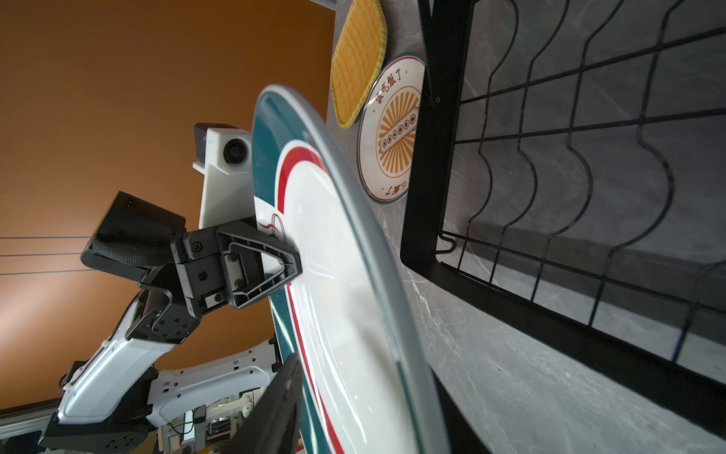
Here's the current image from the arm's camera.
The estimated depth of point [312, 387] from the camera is 7 in.
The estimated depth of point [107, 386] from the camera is 13 in.
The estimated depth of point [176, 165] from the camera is 24 in.
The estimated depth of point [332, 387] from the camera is 6 in.
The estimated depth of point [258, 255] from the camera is 8 in.
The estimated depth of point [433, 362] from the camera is 13 in.
